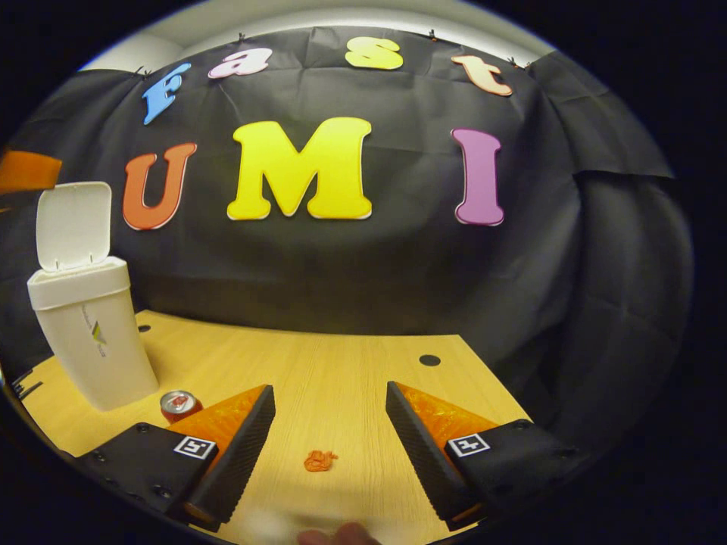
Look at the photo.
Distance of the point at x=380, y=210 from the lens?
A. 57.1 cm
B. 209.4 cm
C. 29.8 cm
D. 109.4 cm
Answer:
A. 57.1 cm
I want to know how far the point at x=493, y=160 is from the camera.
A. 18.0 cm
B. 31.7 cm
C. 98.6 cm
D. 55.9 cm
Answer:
D. 55.9 cm
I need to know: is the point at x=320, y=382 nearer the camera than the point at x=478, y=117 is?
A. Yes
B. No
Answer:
A. Yes
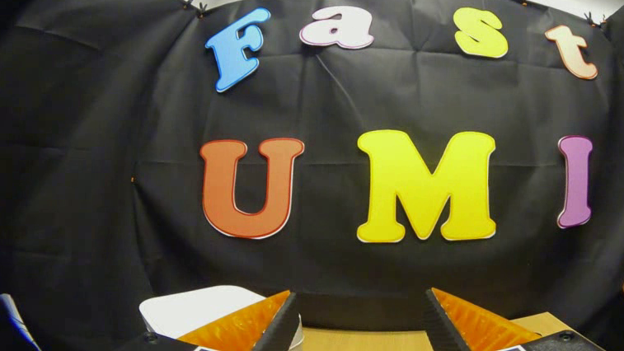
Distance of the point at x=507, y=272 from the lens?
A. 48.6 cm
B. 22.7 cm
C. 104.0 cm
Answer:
A. 48.6 cm
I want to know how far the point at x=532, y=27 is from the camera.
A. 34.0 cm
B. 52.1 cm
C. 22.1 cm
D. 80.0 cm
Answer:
B. 52.1 cm
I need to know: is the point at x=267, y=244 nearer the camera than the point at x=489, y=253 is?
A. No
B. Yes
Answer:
A. No
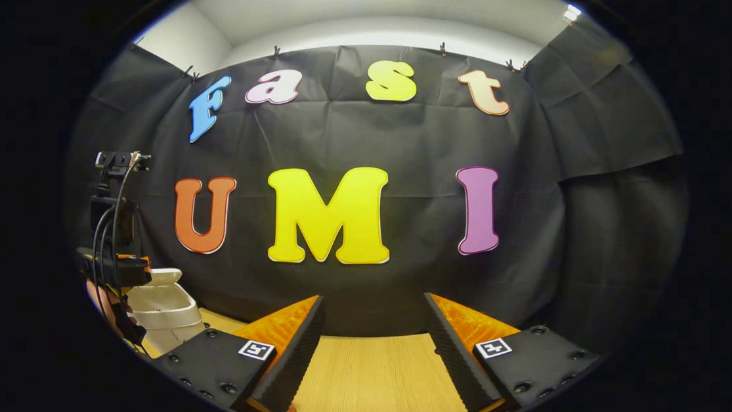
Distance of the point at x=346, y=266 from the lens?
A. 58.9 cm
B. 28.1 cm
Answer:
A. 58.9 cm
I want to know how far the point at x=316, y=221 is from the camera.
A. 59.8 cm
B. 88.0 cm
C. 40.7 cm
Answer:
A. 59.8 cm
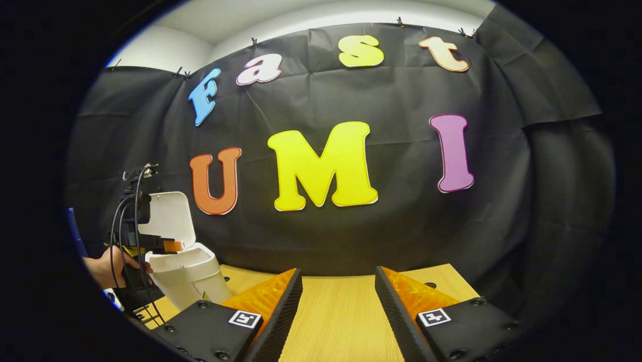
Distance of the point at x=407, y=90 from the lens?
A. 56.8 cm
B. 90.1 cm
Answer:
A. 56.8 cm
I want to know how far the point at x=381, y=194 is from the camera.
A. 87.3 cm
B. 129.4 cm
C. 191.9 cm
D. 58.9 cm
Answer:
D. 58.9 cm
